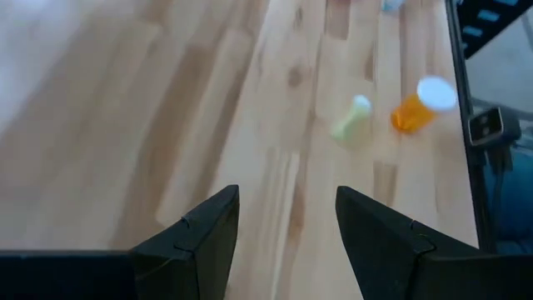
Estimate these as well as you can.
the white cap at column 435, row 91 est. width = 1.8 inches.
